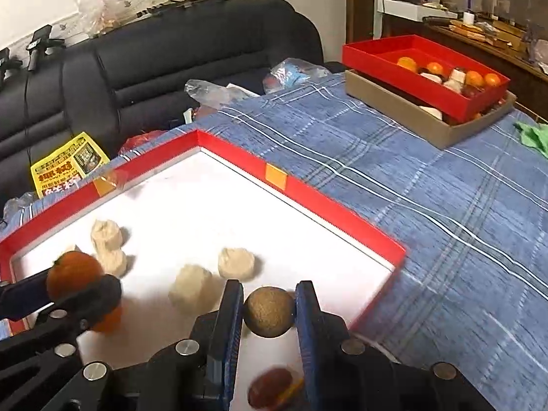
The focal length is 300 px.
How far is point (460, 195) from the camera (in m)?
0.278
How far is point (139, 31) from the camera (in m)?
0.925
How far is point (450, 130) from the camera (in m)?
0.323
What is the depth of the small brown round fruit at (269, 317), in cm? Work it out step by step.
Real size ≈ 2.0 cm
Edge pixels: (269, 286), (269, 338)
Size in the image = 338 - 286 = 52 px
Distance from the camera = focal length × real size / size in the image = 300 × 2.0 / 52 = 11.5 cm
